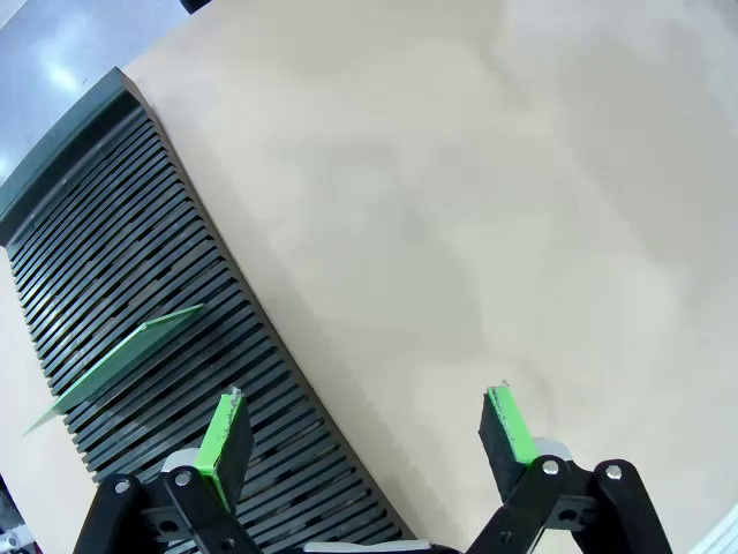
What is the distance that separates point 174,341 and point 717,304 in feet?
1.206

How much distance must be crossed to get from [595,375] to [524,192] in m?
0.123

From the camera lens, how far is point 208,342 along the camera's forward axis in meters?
0.232

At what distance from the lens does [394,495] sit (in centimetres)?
23.0

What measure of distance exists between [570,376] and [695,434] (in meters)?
0.117

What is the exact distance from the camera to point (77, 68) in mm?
1206

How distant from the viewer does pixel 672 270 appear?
230 mm

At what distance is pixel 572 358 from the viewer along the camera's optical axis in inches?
9.08

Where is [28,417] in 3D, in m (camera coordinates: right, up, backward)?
(-0.277, -0.109, -0.246)

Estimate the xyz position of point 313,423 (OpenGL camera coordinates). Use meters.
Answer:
(-0.031, -0.077, -0.222)

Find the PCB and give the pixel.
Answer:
(128, 357)

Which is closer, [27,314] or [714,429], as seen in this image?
[714,429]

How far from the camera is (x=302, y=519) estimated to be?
212 mm

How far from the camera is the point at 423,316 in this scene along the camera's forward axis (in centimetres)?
24.3

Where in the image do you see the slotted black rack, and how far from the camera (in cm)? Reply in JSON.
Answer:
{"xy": [140, 255], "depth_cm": 24.2}

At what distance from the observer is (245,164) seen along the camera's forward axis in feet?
0.874

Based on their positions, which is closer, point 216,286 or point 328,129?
point 216,286

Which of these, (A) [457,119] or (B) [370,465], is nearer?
(B) [370,465]

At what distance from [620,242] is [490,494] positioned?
179mm
